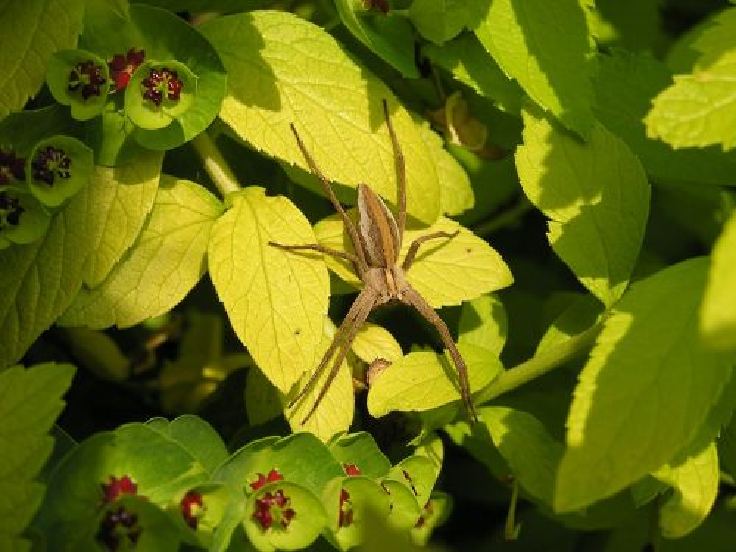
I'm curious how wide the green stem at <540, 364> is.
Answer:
3 mm.
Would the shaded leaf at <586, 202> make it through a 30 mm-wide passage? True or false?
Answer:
True.
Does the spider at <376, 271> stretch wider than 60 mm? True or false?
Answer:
False.
